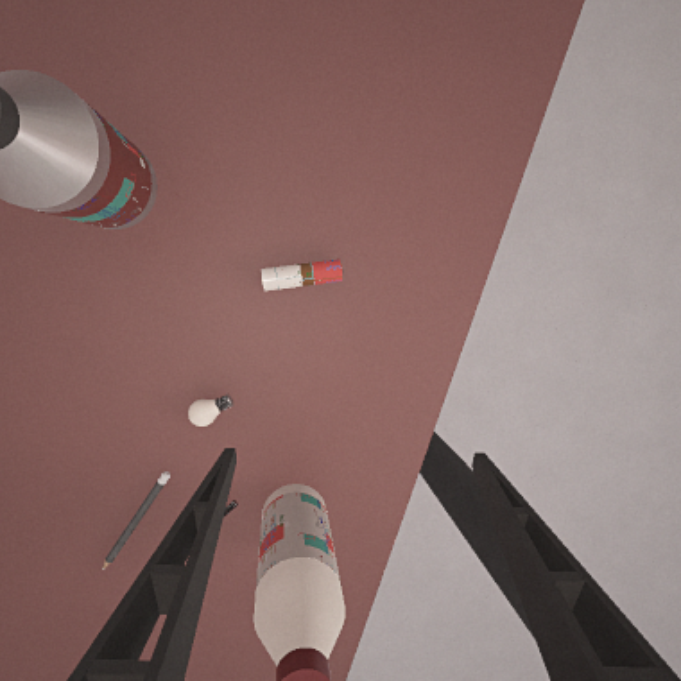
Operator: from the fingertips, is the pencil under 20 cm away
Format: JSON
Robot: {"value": false}
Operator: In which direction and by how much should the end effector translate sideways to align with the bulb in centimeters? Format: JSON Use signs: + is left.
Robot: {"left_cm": 10.5}
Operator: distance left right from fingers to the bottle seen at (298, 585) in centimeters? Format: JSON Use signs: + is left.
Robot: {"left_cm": 2.6}
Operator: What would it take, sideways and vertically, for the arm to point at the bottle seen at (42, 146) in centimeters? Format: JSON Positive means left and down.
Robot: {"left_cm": 14.6, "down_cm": -7.8}
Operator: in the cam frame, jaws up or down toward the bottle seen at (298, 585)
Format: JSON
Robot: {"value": "down"}
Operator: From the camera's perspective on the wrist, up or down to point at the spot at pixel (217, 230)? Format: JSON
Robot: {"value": "up"}
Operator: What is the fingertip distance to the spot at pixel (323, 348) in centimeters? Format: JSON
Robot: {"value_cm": 25.0}
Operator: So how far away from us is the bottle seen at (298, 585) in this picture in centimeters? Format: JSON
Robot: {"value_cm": 26.5}
